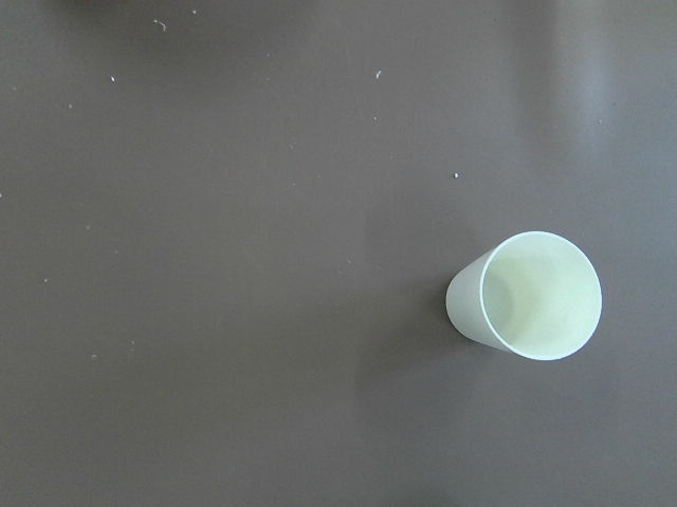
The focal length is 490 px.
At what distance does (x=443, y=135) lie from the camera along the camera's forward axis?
38.5cm

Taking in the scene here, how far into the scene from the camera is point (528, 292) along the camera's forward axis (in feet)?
1.163

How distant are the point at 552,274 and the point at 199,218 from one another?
0.795 feet

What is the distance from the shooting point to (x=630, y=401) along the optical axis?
1.228 ft

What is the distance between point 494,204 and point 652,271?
14.2cm

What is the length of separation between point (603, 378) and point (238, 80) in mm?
356

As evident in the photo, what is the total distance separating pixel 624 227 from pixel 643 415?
0.147 metres

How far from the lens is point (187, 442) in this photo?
0.321 metres

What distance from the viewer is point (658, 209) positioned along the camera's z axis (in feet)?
1.329

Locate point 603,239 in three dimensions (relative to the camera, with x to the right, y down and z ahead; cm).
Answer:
(21.1, -1.4, 39.3)

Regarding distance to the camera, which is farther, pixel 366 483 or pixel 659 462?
pixel 659 462

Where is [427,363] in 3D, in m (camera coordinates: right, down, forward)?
(0.064, 0.078, 0.355)

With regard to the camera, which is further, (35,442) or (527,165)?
(527,165)

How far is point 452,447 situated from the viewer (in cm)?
34.8

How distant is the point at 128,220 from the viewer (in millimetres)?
338

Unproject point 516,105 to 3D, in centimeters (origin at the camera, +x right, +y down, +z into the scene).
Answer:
(14.4, -12.3, 39.9)

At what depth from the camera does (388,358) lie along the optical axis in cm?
35.1

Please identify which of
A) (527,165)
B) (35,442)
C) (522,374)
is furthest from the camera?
(527,165)

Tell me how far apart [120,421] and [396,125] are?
286mm

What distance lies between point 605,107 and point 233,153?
1.017 ft

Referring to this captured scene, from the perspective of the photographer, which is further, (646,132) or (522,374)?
(646,132)

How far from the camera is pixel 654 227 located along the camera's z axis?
402mm

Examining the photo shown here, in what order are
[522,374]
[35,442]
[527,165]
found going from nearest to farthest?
1. [35,442]
2. [522,374]
3. [527,165]
